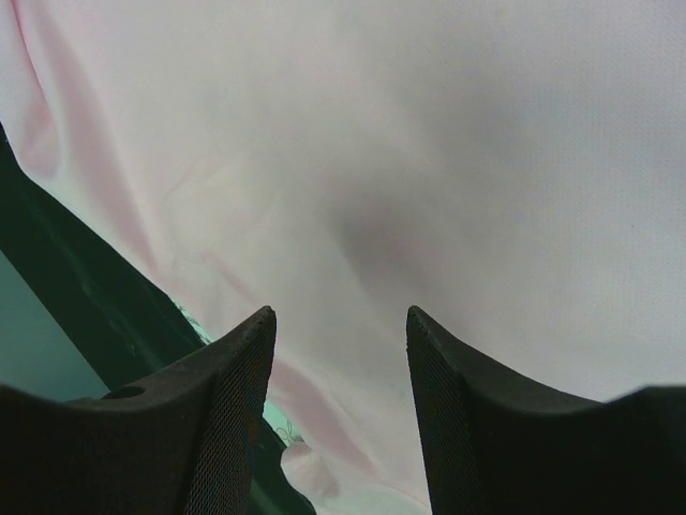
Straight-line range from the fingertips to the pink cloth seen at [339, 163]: 6.8 cm.
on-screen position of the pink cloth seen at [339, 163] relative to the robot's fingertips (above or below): Above.
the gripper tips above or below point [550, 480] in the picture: Above.
